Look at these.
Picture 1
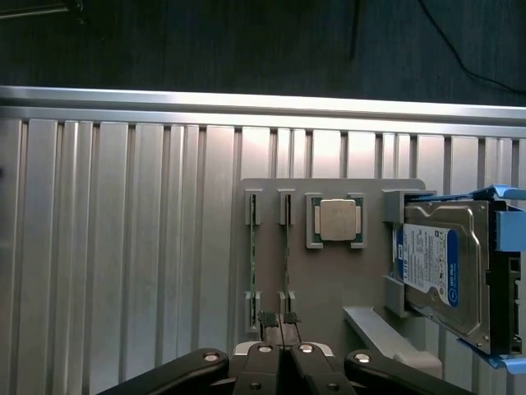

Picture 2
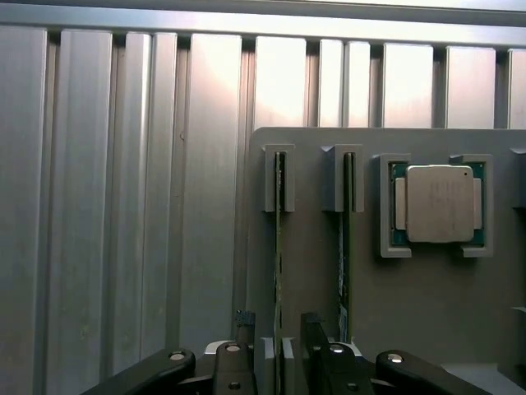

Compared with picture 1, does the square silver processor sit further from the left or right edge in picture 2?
left
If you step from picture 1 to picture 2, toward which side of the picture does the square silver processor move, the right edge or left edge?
right edge
